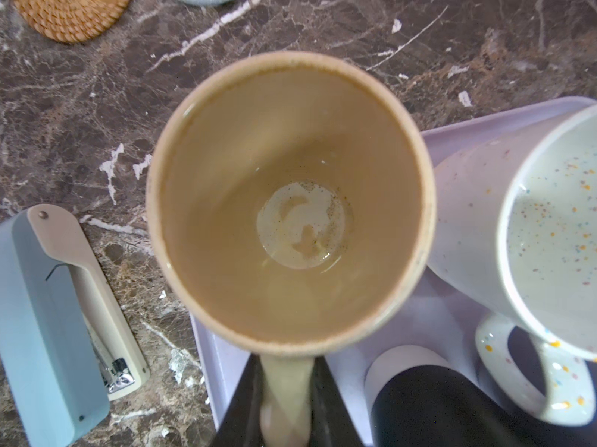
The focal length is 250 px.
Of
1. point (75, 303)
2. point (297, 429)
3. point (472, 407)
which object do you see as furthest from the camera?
point (75, 303)

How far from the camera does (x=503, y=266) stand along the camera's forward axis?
3.72 inches

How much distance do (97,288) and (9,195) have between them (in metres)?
0.111

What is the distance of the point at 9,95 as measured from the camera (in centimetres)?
19.2

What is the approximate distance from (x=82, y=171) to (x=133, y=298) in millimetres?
106

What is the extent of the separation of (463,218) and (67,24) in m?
0.293

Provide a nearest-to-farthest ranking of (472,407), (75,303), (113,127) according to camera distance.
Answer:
(472,407)
(75,303)
(113,127)

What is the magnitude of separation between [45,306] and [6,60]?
194 millimetres

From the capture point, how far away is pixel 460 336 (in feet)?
0.638

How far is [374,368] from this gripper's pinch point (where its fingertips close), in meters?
0.127

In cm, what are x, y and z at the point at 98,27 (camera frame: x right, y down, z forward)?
(-15.2, -14.0, 18.2)

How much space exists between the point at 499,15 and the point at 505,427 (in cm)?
23.2

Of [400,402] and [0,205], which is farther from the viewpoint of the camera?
[0,205]

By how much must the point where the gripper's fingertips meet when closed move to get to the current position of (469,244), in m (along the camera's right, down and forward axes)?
(0.076, -0.043, 0.013)

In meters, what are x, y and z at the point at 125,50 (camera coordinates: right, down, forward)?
(-0.135, -0.126, 0.187)

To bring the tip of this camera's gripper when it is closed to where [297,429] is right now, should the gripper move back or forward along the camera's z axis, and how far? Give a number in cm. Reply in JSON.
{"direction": "back", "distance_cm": 3.3}

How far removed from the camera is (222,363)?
0.199 meters

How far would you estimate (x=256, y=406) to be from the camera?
6.5cm

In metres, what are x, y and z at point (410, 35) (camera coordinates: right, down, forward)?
(0.079, -0.124, 0.182)

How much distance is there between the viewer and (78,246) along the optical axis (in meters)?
0.188

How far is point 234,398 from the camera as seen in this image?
2.62 inches

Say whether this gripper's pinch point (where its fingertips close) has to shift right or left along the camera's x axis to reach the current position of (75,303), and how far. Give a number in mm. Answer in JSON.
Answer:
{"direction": "left", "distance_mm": 154}

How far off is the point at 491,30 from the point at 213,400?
0.322 m

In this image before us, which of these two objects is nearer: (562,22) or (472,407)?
(472,407)

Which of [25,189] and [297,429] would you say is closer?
[297,429]

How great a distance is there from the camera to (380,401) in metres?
0.160

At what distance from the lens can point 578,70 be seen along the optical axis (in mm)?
181
